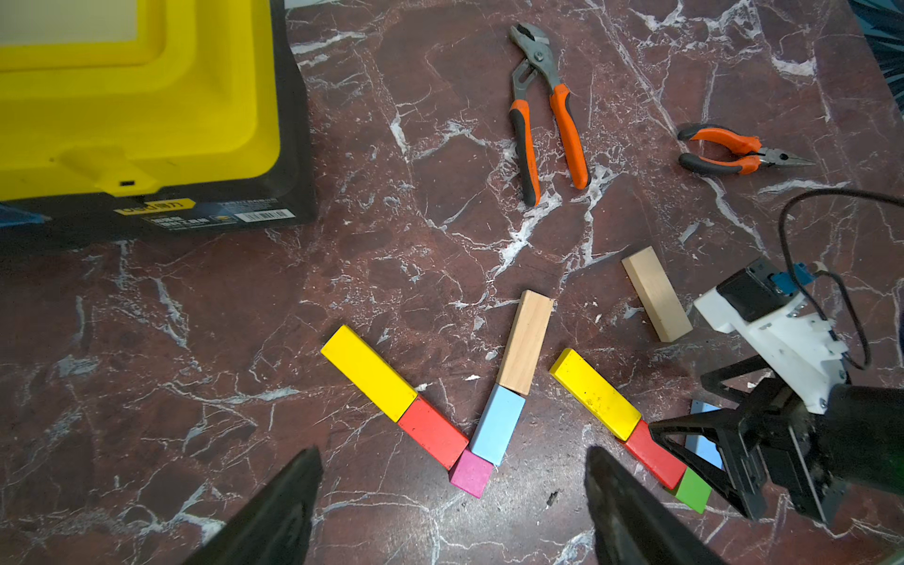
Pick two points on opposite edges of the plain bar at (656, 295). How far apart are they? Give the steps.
Real span ~ 3.5 cm
Edges: (642, 303), (672, 287)
Span in pixels = sqrt((672 - 642)**2 + (303 - 287)**2) = 34 px
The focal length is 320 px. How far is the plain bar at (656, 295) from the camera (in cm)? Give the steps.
Distance = focal length * real span / span in pixels = 320 * 3.5 / 34 = 32.9 cm
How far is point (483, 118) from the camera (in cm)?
34.8
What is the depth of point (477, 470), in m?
0.282
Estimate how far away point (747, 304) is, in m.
0.223
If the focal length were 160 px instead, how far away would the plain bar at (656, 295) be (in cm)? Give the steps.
Distance = focal length * real span / span in pixels = 160 * 3.5 / 34 = 16.5 cm
